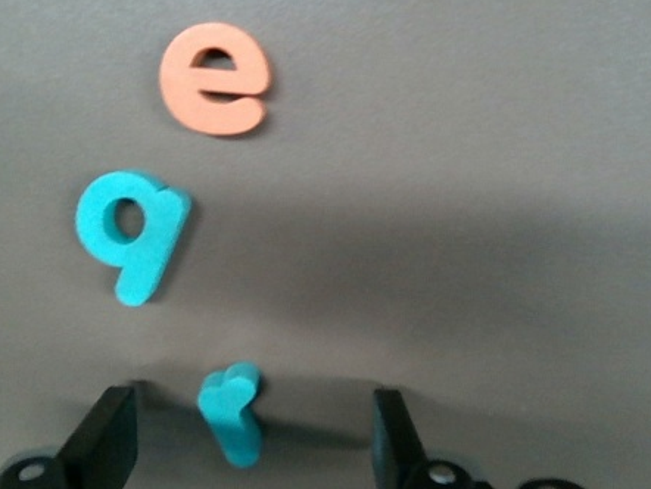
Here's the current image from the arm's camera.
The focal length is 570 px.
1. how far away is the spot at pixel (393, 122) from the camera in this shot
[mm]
141 mm
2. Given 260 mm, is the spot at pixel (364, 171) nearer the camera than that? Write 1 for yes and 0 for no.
1
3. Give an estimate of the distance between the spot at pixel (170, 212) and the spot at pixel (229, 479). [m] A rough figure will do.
0.08 m
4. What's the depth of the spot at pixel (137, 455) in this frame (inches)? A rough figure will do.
6 in
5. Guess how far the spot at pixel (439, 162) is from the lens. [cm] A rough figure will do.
14 cm
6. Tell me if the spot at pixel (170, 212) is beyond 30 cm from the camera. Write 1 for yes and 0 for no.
0
